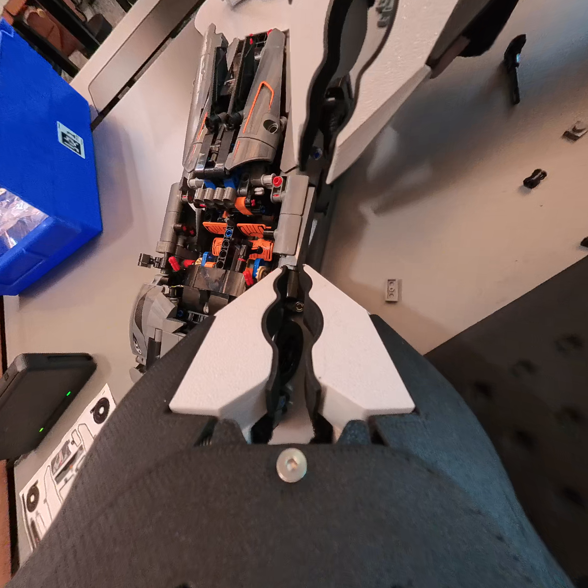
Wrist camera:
Checking: how far is the lego car at (235, 178) from the small grey plate at (393, 290)?
Answer:
0.13 metres.
So is the small grey plate at (393, 290) further from the camera than 0.12 metres, would you say?
Answer:
Yes.
Identify whichever of the surface at (216, 67) and the surface at (83, 341) lies farther from the camera.
Answer:
The surface at (83, 341).
Is it the surface at (578, 307) or the lego car at (235, 178) that's farther from the camera?
Answer:
The lego car at (235, 178).
The surface at (49, 27) is how far from the camera?
Answer:
2.02 metres.
What's the depth of the surface at (216, 6) in this frame?
Answer:
0.31 metres.
Verify: the surface at (103, 535) has smaller depth from the camera than the surface at (160, 322).
Answer:
Yes.
Estimate the real-world distance between the surface at (216, 67) and the surface at (216, 6).
Answer:
0.26 metres.
